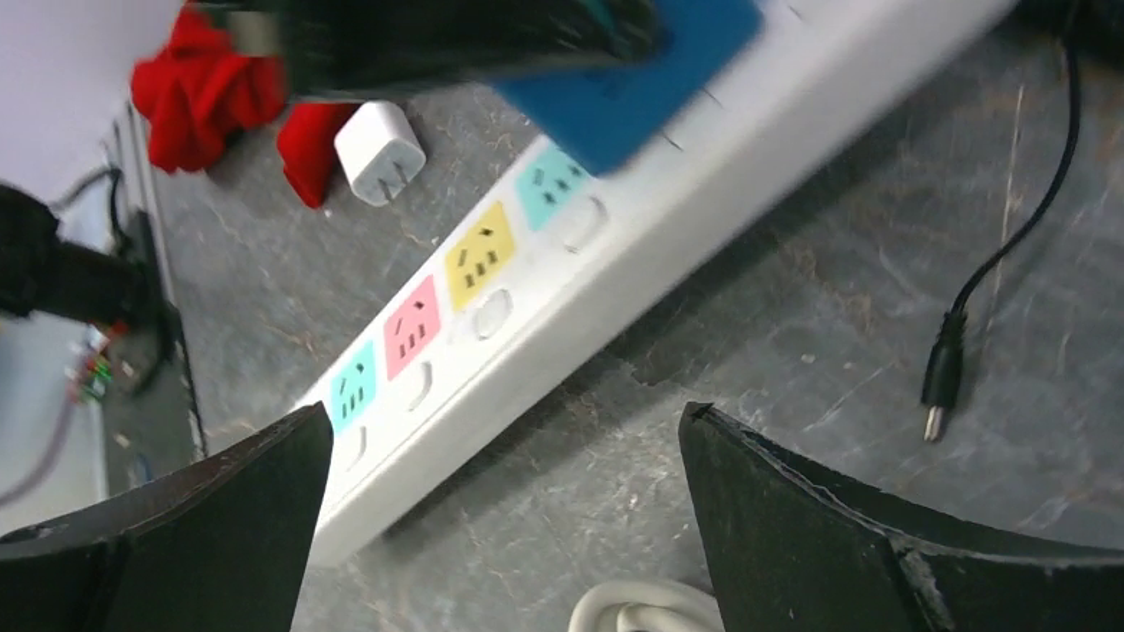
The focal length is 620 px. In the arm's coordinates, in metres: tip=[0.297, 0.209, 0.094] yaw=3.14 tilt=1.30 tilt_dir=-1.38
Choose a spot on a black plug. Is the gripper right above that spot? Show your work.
Black plug: pixel (943, 373)
Spot straight below the gripper: (653, 465)
Error right in the image ≈ 0.089 m
Error up in the image ≈ 0.015 m
Image right, in the arm's axes = (cos(yaw), sin(yaw)) = (cos(3.14), sin(3.14)) = (-1.000, 0.002)
Image up, in the arm's axes = (-sin(yaw), cos(yaw)) = (-0.002, -1.000)
Move = error right · image right + error up · image up = 0.089 · (-1.000, 0.002) + 0.015 · (-0.002, -1.000) = (-0.089, -0.015) m
Target = tip + move = (0.297, 0.209) + (-0.089, -0.015) = (0.208, 0.194) m
Length of the move = √((-0.089)² + (-0.015)²) = 0.090 m
Lined up (within 0.02 m)? 0.090 ≥ 0.02, so no
